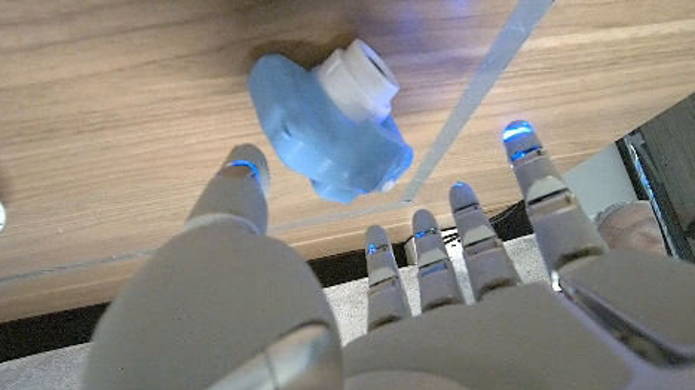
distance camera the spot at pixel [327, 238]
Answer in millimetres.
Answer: Approximately 484 mm.
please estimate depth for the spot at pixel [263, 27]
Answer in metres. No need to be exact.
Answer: Approximately 0.14 m.
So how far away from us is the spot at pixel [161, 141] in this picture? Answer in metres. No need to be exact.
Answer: Approximately 0.19 m.
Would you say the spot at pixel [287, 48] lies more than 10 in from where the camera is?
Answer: No.
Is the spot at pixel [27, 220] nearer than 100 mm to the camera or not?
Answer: No.
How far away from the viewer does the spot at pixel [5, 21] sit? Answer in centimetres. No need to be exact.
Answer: Approximately 12 cm.
